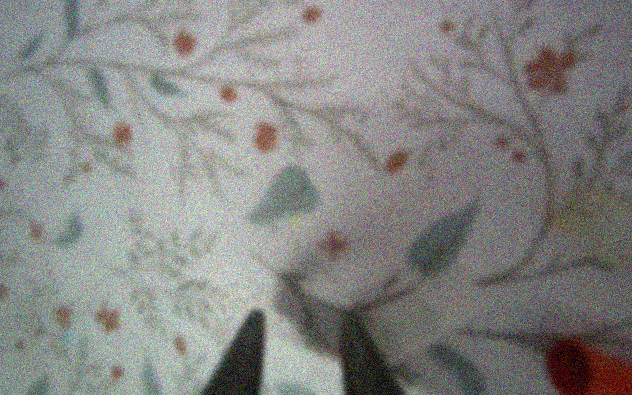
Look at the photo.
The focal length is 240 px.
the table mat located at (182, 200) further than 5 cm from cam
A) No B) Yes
B)
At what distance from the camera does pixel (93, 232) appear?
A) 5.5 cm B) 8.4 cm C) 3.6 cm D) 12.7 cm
D)
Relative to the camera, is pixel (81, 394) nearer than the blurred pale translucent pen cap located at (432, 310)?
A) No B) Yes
A)
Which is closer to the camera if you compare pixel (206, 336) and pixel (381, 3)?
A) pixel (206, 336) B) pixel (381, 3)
B)
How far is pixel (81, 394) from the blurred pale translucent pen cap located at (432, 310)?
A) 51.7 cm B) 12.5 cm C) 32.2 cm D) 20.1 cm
D)
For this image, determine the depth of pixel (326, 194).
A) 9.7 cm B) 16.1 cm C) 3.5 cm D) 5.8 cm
A)
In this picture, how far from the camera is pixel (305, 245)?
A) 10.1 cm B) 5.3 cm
A)
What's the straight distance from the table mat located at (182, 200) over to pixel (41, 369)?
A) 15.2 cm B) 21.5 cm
A)
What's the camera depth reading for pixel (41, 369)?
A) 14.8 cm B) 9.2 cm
A)
